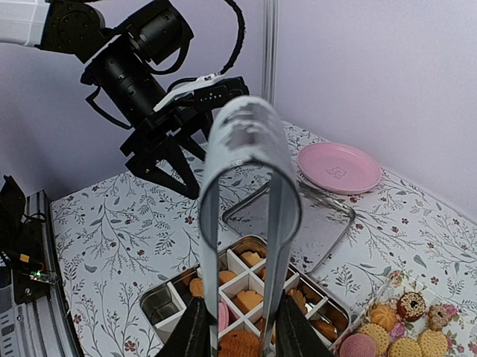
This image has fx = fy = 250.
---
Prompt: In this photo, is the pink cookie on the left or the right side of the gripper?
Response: Right

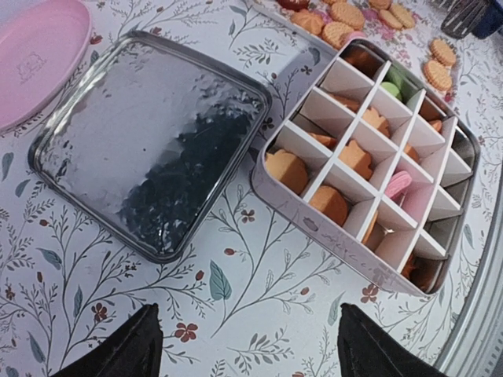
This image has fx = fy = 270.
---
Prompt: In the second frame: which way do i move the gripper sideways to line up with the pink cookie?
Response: Right

